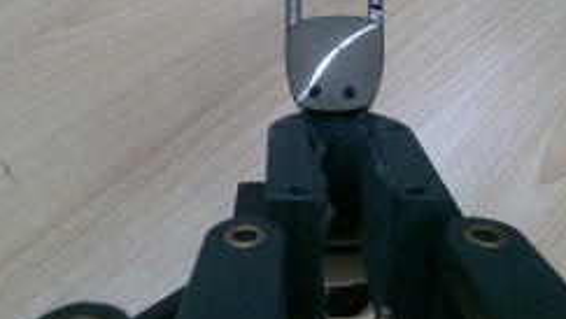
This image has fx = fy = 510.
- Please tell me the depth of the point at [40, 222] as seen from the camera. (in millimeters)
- It's 232 millimeters away.
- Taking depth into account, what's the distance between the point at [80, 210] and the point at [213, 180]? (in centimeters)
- Roughly 6.2 centimeters.
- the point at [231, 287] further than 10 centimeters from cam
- no
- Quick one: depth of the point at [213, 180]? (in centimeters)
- Depth: 23.5 centimeters.
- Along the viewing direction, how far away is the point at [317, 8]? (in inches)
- Around 10.7 inches.
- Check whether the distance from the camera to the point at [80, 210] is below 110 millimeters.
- no
